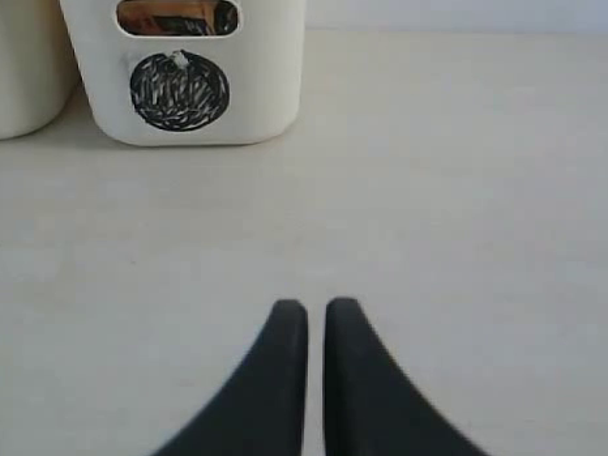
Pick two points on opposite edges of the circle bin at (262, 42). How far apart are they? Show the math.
Physical size ≈ 15.6 cm
Opposite edges: (65, 15), (304, 15)
Apparent size = 304 − 65 = 239 px
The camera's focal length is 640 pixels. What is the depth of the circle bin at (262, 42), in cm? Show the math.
Depth = focal length × physical size ÷ apparent size = 640 × 15.6 ÷ 239 = 41.8 cm
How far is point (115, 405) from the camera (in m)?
0.30
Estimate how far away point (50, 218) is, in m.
0.41
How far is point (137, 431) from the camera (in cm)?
29.5
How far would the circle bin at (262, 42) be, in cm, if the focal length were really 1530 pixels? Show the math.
Depth = focal length × physical size ÷ apparent size = 1530 × 15.6 ÷ 239 = 99.9 cm
